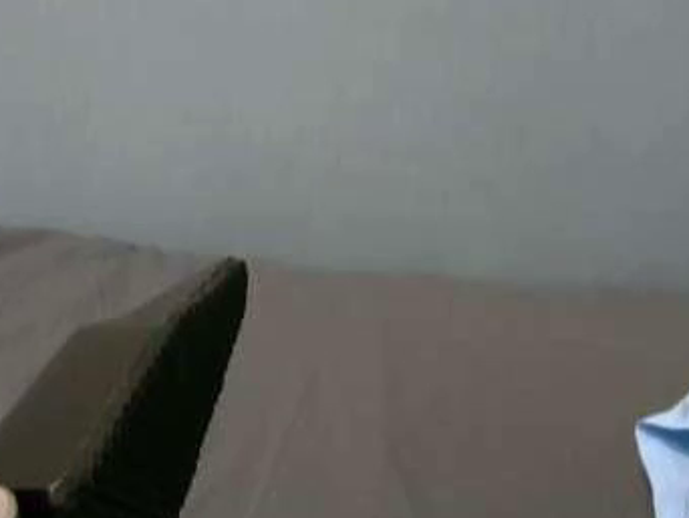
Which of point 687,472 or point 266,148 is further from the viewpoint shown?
point 266,148

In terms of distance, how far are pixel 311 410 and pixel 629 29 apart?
396 millimetres

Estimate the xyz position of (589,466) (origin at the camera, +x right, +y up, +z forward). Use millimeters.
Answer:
(166, -106, 419)

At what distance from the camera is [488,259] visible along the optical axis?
0.679 meters

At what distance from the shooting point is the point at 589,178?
2.094 feet

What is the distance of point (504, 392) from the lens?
1.591 ft

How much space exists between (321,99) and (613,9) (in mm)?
287

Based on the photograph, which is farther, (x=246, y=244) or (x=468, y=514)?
(x=246, y=244)

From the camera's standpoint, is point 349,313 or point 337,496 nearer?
point 337,496

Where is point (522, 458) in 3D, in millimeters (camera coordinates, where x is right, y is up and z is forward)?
(121, -102, 427)

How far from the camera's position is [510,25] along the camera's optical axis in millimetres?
602

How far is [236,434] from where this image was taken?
455mm

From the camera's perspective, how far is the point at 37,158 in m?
0.735

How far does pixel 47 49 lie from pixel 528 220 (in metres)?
0.493

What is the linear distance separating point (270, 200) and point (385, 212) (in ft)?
0.391

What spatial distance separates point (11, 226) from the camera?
2.425 ft

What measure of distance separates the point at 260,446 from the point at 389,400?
97 millimetres

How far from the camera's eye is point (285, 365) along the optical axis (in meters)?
0.516

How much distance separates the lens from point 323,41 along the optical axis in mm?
636

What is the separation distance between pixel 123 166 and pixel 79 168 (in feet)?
0.156

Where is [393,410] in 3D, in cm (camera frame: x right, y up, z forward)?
(3.7, -8.3, 47.3)
